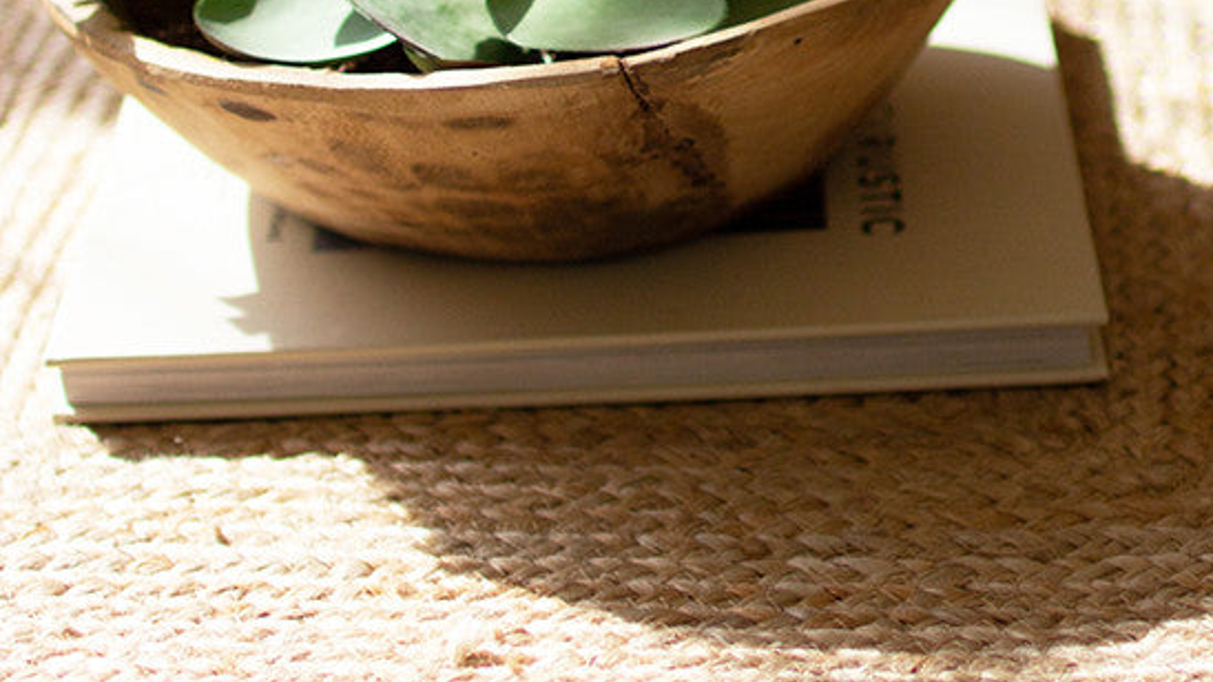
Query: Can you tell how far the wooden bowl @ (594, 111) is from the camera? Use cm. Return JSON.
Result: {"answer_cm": 81.2}
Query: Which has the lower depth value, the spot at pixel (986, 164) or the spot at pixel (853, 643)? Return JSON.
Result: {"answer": "spot at pixel (853, 643)"}
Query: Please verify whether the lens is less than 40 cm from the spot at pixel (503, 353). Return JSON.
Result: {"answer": false}
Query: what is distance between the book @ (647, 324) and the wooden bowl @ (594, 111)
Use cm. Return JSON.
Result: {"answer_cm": 7.1}
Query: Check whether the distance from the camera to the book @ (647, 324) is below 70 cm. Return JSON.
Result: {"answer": false}
